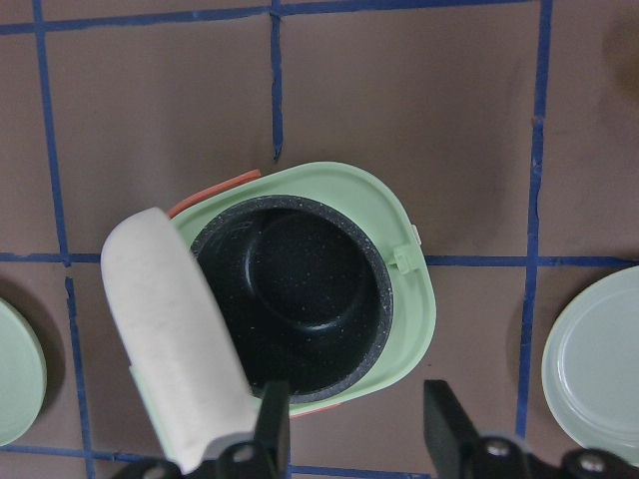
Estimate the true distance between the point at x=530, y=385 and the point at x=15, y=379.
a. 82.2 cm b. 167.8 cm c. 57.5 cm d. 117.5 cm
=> c
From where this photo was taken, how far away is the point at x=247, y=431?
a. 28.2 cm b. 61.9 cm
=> a
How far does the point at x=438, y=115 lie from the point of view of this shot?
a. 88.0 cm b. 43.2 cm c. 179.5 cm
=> b
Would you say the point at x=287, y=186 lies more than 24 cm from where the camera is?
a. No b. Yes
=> b
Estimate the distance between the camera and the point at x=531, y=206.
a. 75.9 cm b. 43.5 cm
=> b
